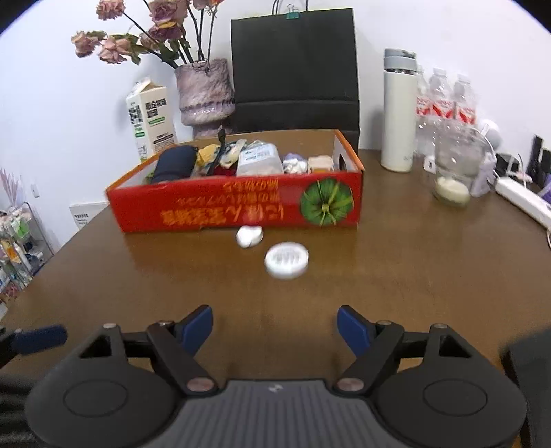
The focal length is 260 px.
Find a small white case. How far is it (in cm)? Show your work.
Pixel: (250, 236)
Opposite edges: (235, 237), (263, 237)
Size in the image = 263 - 235 = 28 px
Real size ≈ 3.0 cm
Depth = focal length × real size / size in the image = 260 × 3.0 / 28 = 27.9 cm
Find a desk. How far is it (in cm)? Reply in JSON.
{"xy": [413, 276], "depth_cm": 21.4}
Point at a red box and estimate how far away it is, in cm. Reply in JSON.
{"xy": [241, 203], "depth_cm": 27.1}
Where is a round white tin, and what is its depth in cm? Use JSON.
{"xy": [287, 260], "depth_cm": 23.4}
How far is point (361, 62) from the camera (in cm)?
44.0
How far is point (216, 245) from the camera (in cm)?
27.8
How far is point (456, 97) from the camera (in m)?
0.393
